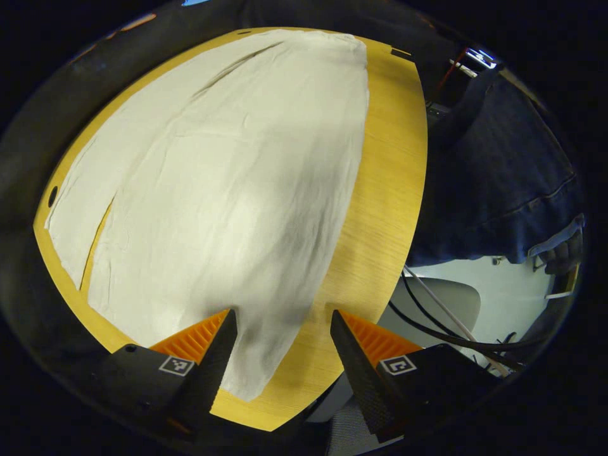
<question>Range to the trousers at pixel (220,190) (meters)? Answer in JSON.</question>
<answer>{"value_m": 0.161}</answer>
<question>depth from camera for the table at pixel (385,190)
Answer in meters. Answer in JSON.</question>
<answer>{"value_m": 0.165}</answer>
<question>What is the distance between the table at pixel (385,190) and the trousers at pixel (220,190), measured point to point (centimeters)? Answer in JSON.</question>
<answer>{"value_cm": 14.3}</answer>
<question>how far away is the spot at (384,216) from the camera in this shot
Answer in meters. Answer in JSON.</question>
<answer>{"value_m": 0.160}</answer>
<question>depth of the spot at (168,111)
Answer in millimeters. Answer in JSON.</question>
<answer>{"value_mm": 187}</answer>
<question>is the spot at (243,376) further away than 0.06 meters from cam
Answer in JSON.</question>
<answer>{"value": true}</answer>
